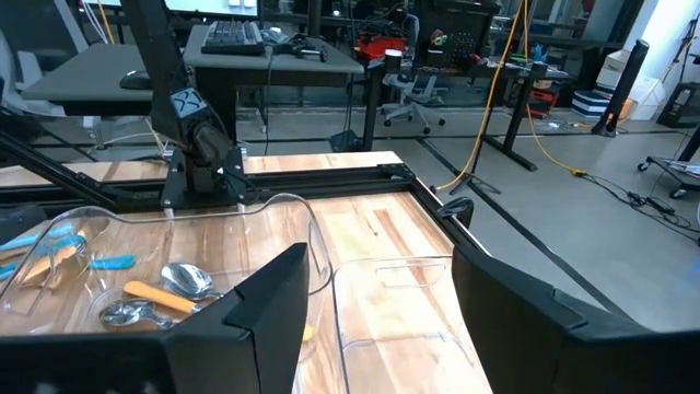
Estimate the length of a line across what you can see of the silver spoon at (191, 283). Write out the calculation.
True span ≈ 3.7 cm
Edges: (185, 296), (199, 268)
Span in pixels = √((199 − 185)² + (296 − 268)²) = 31 px
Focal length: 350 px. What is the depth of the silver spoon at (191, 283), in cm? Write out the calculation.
Distance = focal length × true span ÷ span in pixels = 350 × 3.7 ÷ 31 = 41.8 cm
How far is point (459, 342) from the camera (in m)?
0.394
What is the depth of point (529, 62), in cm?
264.5
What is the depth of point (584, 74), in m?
4.549
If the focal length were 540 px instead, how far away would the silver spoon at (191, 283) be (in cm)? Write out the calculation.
Distance = focal length × true span ÷ span in pixels = 540 × 3.7 ÷ 31 = 64.5 cm
